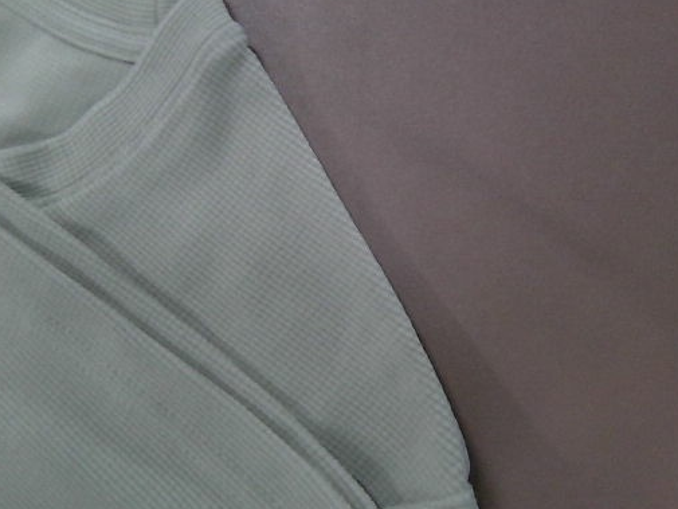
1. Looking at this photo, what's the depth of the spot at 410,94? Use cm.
19.0 cm.
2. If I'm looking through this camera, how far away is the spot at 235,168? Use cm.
19.7 cm.
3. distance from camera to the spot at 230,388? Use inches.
7.5 in.
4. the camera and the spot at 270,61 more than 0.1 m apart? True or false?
True.
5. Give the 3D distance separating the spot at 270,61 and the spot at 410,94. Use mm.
47 mm.
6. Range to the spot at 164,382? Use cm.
19.3 cm.
